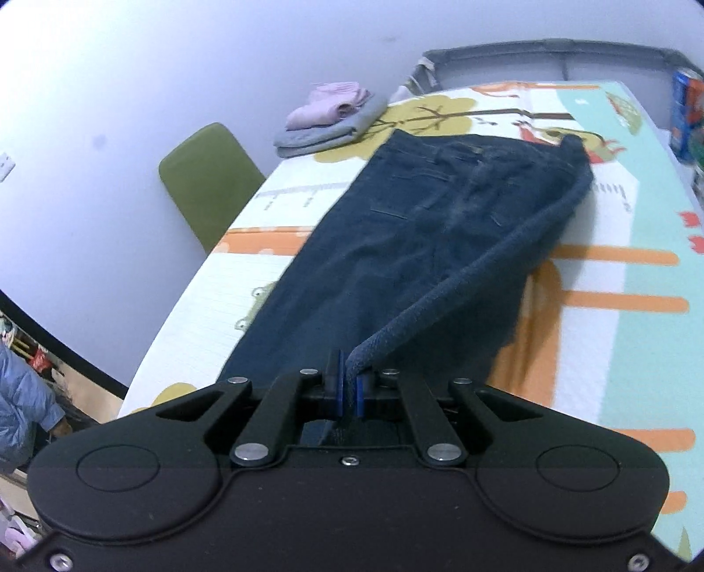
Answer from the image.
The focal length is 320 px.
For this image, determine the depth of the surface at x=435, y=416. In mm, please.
70 millimetres
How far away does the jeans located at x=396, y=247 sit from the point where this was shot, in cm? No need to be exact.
40 centimetres
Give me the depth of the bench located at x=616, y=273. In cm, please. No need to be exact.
28 centimetres
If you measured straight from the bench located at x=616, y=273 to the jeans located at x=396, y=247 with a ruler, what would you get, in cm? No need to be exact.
27 centimetres
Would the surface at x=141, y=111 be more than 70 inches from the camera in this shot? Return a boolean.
False
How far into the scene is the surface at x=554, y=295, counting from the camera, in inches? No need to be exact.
12 inches
